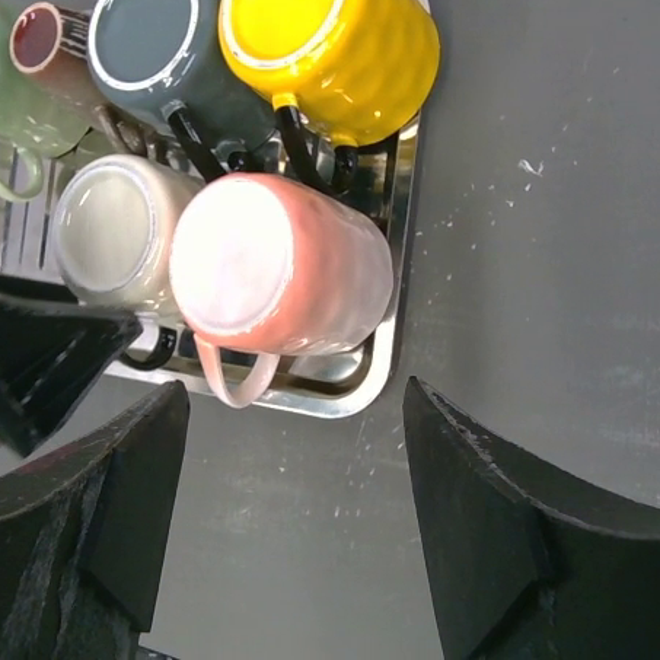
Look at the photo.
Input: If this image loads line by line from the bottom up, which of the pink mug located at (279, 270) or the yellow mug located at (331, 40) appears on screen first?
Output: The pink mug
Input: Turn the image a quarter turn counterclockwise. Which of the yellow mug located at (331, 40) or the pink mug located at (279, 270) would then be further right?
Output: The pink mug
